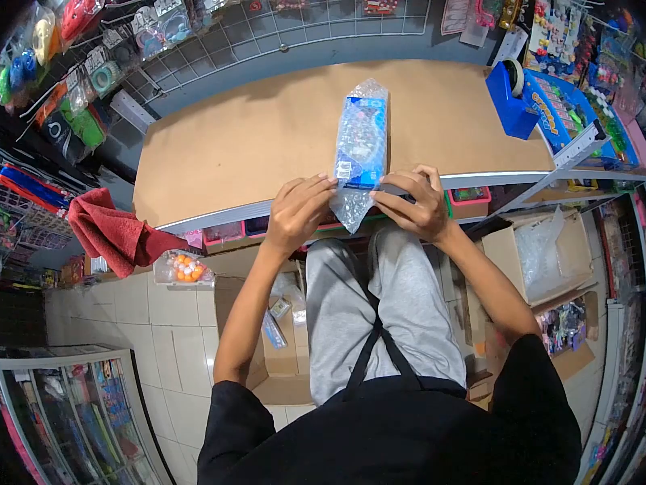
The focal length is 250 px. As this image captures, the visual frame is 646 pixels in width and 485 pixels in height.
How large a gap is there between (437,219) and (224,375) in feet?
1.283

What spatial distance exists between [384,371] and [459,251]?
0.278m

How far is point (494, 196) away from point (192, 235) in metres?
1.207

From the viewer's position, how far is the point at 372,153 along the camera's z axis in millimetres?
346

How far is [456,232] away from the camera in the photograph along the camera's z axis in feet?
1.165

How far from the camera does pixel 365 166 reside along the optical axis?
34.1 cm

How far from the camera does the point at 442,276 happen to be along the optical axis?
3.293 ft

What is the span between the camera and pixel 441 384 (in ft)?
1.276

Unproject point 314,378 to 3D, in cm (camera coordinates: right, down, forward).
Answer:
(-1.8, 28.6, 46.9)

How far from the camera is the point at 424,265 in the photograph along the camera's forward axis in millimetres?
510

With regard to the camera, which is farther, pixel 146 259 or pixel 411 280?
pixel 411 280

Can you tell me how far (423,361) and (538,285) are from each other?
0.476m

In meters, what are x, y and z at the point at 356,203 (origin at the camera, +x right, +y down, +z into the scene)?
(0.050, -0.058, 0.363)

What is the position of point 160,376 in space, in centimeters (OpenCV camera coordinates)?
(-94.7, 76.9, 106.0)

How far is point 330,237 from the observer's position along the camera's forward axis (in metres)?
0.668

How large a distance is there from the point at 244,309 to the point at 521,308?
1.407ft

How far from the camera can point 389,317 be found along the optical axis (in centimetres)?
51.7

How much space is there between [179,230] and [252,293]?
0.197 meters

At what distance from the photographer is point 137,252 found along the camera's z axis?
0.385m
